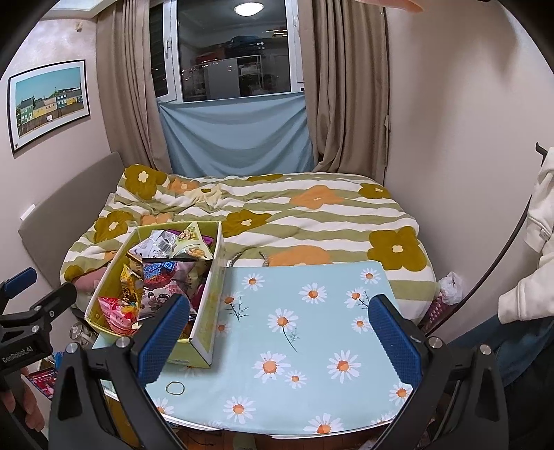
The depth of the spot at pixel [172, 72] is 114.7 cm.
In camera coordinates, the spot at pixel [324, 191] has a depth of 123.3 cm.
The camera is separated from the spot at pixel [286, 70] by 127.2 cm.
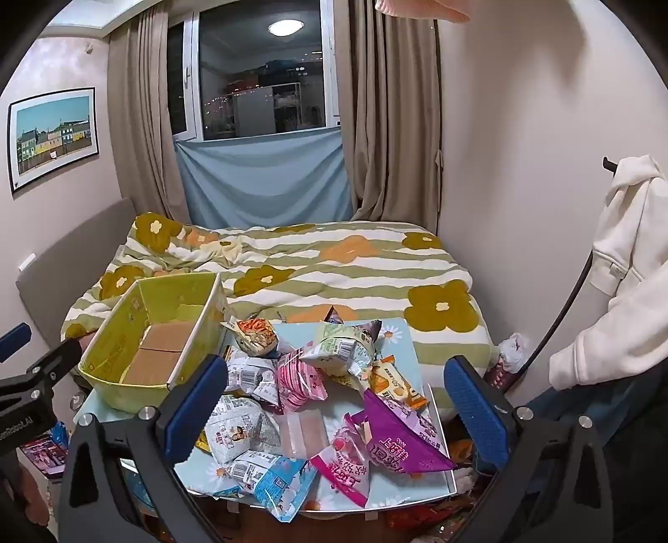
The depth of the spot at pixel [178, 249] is 122.1 cm.
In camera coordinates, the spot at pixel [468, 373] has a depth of 9.0 cm.
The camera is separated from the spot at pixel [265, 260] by 123.4 cm.
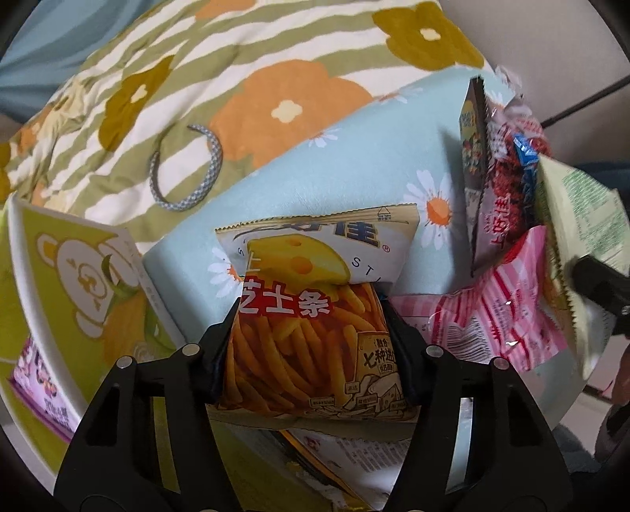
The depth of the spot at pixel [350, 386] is 6.9 cm.
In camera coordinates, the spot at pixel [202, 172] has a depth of 35.5 cm.
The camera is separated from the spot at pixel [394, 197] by 17.0 cm.
